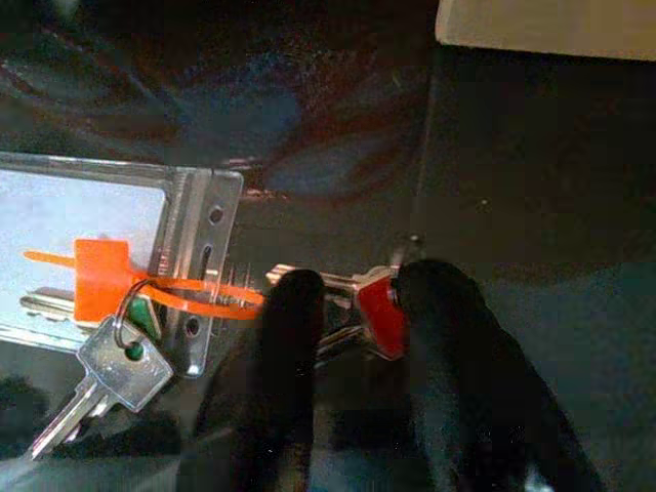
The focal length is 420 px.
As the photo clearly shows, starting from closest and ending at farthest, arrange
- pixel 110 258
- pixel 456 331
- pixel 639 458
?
pixel 456 331, pixel 639 458, pixel 110 258

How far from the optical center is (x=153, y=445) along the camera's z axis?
4.27 inches

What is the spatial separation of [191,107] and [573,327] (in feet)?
0.419

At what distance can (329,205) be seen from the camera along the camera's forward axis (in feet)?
0.398

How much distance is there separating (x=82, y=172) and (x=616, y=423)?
0.164 metres

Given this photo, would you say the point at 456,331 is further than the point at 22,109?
No

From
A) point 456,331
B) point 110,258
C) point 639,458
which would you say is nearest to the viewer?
point 456,331

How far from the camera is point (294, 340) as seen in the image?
0.074 meters

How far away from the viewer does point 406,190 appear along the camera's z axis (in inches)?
4.67

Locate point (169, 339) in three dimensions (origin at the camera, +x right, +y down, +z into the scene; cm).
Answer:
(-4.4, 2.7, 11.5)

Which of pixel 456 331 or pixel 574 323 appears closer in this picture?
pixel 456 331

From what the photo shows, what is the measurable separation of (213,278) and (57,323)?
0.154ft

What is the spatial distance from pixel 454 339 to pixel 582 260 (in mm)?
62

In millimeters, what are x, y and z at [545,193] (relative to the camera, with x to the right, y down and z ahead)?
(60, -13, 113)

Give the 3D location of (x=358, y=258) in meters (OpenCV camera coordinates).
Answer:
(0.009, 0.005, 0.117)

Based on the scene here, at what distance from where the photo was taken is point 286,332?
0.246 ft

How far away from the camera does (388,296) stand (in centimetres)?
10.7

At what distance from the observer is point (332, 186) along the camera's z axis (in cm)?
12.2

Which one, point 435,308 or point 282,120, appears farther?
point 282,120

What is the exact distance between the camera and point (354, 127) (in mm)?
124

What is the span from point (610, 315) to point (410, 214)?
0.057 meters

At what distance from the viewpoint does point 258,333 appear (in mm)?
75

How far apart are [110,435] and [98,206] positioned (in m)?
0.065
